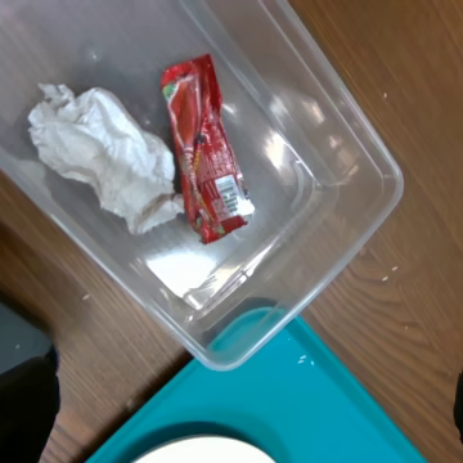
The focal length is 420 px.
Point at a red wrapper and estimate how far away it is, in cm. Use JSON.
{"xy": [215, 197], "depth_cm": 33.0}
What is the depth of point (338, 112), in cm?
28.8
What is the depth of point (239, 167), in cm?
35.8
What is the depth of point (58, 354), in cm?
32.4
